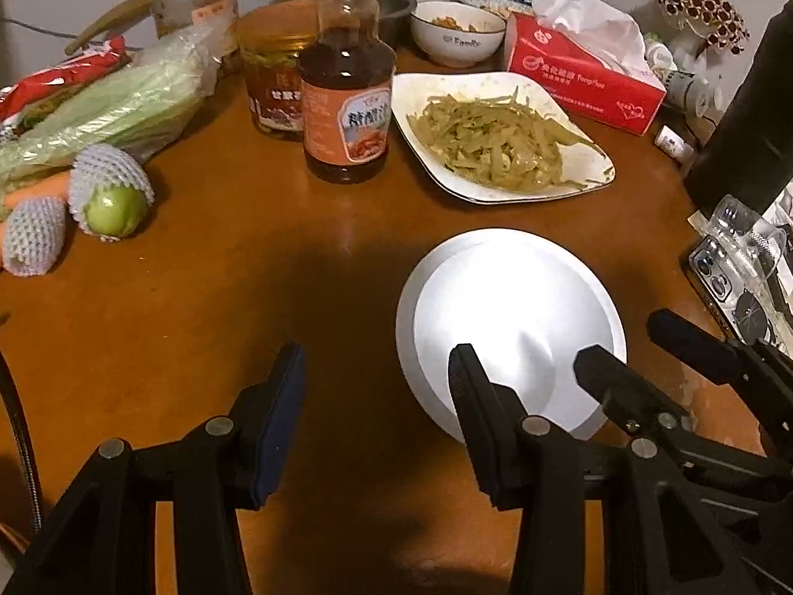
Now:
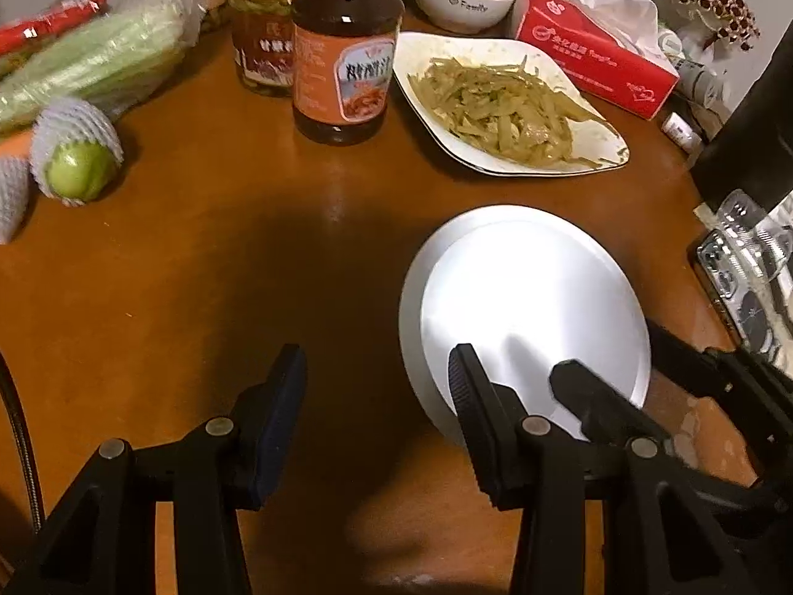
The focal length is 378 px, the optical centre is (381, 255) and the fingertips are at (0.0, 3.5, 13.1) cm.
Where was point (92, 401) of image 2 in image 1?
[131, 412]
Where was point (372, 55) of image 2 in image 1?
[370, 103]
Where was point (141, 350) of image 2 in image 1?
[175, 367]
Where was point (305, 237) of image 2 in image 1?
[318, 265]
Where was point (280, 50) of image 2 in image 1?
[290, 98]
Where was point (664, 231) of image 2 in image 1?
[655, 243]
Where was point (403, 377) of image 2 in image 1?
[403, 383]
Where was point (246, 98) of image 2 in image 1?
[261, 142]
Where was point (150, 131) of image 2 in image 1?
[177, 174]
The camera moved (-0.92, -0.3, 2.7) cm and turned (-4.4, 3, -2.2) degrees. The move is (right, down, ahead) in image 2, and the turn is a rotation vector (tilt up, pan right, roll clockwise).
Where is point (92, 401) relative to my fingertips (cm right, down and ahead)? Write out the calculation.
Match in image 1: (131, 412)
Lens distortion: too large to triangulate
Depth by eye ≈ 13.2 cm
Right of the camera ≈ -13.9 cm
Down from the camera ≈ 7.0 cm
Offset = (right, down, depth) - fingertips = (-13.9, 7.0, 13.2) - (0.0, 3.5, 13.1) = (-13.9, 3.5, 0.1) cm
Between the fingers? no
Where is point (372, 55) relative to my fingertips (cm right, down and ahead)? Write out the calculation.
Match in image 1: (370, 103)
Lens distortion: large, but it has little effect on this depth
Without the rotation = (370, 103) rotated by (4.4, -3, 2.2) degrees = (356, 67)
Shift in x = 356 - 372 = -16 px
Pixels from centre = 356 - 381 = -25 px
Depth = (focal length · move right - pixels from centre · move ahead) / shift = (378 · (-0.92) - (-25) · 2.7) / (-16) = (-347.76 - (-67.5)) / (-16) = -280.26 / (-16) = 17.5 cm
Right of the camera ≈ -0.5 cm
Down from the camera ≈ -10.3 cm
Offset = (right, down, depth) - fingertips = (-0.5, -10.3, 17.5) - (0.0, 3.5, 13.1) = (-0.5, -13.8, 4.4) cm
Between the fingers? no
